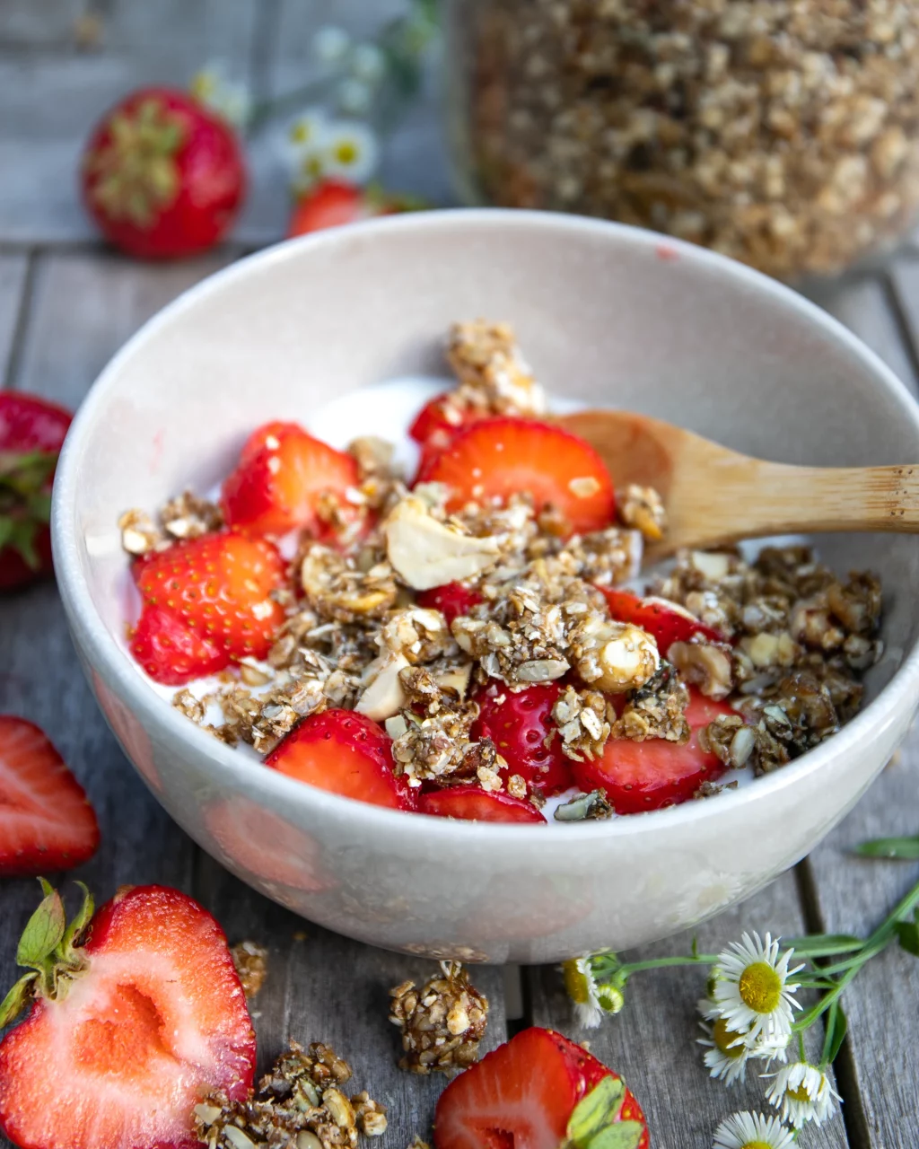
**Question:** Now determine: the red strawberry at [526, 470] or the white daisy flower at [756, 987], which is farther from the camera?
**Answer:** The red strawberry.

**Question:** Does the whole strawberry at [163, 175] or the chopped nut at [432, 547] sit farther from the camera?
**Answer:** The whole strawberry.

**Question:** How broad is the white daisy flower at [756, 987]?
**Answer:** ~16 mm.

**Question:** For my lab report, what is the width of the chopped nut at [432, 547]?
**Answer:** ~12 mm.

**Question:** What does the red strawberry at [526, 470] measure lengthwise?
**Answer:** ~32 mm.

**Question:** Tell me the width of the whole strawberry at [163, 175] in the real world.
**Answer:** ~35 mm.

